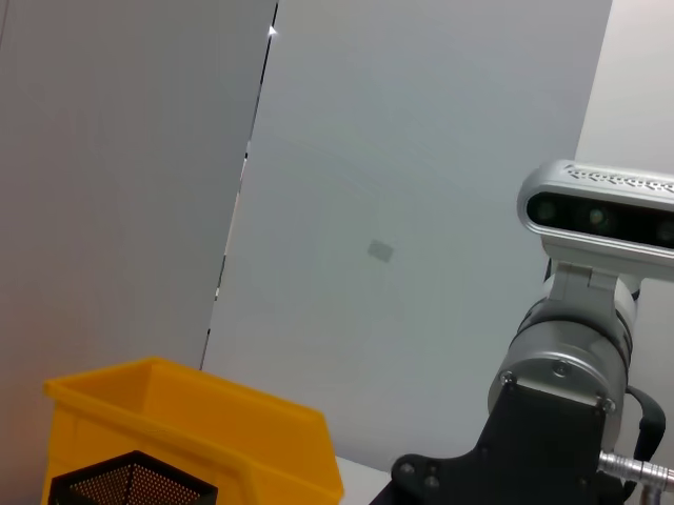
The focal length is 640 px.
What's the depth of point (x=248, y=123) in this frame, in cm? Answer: 80.3
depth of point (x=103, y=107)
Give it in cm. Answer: 55.0
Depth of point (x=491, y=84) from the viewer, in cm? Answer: 76.4
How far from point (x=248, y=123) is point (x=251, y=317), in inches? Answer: 9.7
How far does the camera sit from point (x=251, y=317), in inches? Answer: 32.8
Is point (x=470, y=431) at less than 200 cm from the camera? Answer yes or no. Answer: Yes.
